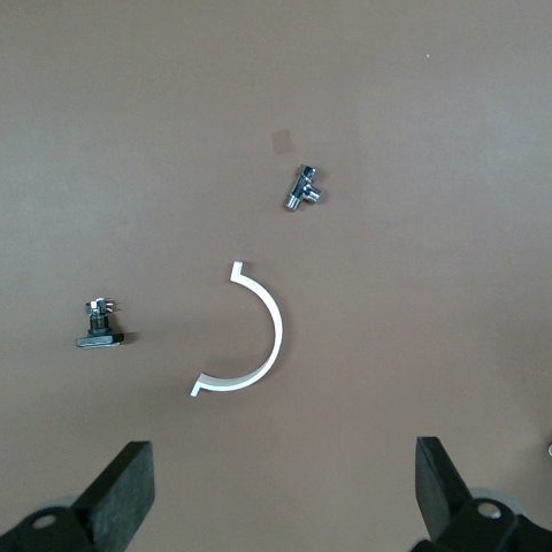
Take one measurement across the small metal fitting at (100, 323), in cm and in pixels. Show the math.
Physical size: about 6.5 cm
Edge pixels: (100, 298), (100, 346)
Size in the image = 346 - 298 = 48 px
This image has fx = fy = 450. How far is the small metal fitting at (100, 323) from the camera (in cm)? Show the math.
Distance from the camera = focal length * physical size / size in the image = 450 * 6.5 / 48 = 60.9 cm
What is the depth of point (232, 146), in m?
0.583
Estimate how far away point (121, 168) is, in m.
0.587
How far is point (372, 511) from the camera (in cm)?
64.7
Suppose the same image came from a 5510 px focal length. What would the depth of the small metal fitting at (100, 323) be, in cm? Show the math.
Distance from the camera = focal length * physical size / size in the image = 5510 * 6.5 / 48 = 746.1 cm
